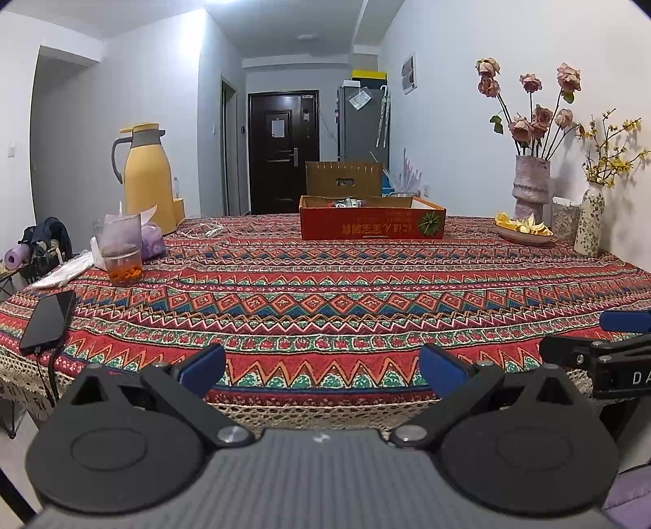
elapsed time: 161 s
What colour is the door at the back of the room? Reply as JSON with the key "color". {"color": "dark brown"}
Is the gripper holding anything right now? No, the gripper in the foreground isn't holding anything.
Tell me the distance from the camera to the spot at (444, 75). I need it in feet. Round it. The range from the camera to the spot at (444, 75) is 5 feet.
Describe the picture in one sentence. An indoor view over a table with a patterned cloth, holding a jug, an open box, a clear pitcher and vases of flowers, with a door in the background and black gripper parts up front.
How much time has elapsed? 161 s have elapsed.
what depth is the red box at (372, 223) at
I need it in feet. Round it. In camera coordinates, the red box at (372, 223) has a depth of 2 feet.
